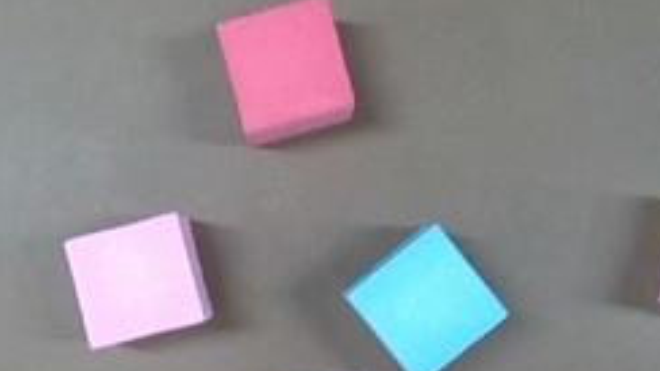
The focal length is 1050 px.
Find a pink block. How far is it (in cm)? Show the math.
Location: (285, 50)
Opposite edges: (271, 9), (304, 132)
Size in the image = sqrt((304 - 271)**2 + (132 - 9)**2) = 127 px
Actual size ~ 6.6 cm
Distance = focal length * actual size / size in the image = 1050 * 6.6 / 127 = 54.6 cm
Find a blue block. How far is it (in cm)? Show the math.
Location: (428, 304)
Opposite edges: (390, 257), (464, 350)
Size in the image = sqrt((464 - 390)**2 + (350 - 257)**2) = 119 px
Actual size ~ 6.2 cm
Distance = focal length * actual size / size in the image = 1050 * 6.2 / 119 = 54.7 cm
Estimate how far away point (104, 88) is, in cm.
61.5
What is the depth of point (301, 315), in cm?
61.3
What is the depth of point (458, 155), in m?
0.598
